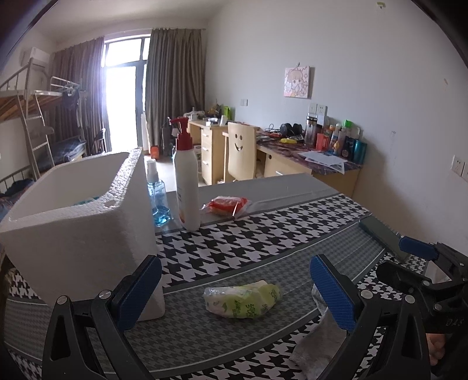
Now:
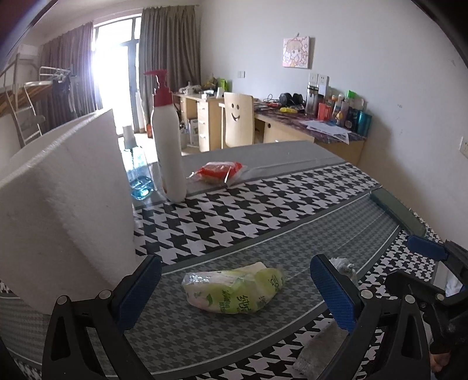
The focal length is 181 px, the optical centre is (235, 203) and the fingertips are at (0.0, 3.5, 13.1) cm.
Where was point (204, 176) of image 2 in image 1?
[215, 209]
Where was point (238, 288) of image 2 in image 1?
[247, 298]
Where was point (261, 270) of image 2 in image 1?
[264, 285]
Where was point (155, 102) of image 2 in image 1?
[178, 145]
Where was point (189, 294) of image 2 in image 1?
[209, 303]
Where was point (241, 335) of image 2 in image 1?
[248, 335]
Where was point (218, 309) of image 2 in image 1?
[232, 314]
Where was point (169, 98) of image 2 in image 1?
[189, 143]
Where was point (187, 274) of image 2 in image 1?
[206, 288]
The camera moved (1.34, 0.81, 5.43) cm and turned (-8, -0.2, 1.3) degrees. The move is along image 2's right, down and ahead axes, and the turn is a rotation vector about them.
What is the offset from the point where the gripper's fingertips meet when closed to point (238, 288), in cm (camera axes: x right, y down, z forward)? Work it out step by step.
Match in image 1: (247, 298)
Lens distortion: too large to triangulate
Estimated depth ≈ 13.8 cm
Right of the camera ≈ 0.3 cm
Down from the camera ≈ 7.0 cm
Offset = (right, down, depth) − fingertips = (0.3, 7.0, 13.8) − (0.0, 3.5, 13.1) = (0.3, 3.5, 0.7) cm
Between the fingers? no
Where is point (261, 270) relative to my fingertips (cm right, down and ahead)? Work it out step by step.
Match in image 1: (264, 285)
Lens distortion: too large to triangulate
Estimated depth ≈ 15.5 cm
Right of the camera ≈ 2.4 cm
Down from the camera ≈ 6.0 cm
Offset = (right, down, depth) − fingertips = (2.4, 6.0, 15.5) − (0.0, 3.5, 13.1) = (2.4, 2.5, 2.4) cm
Between the fingers? no
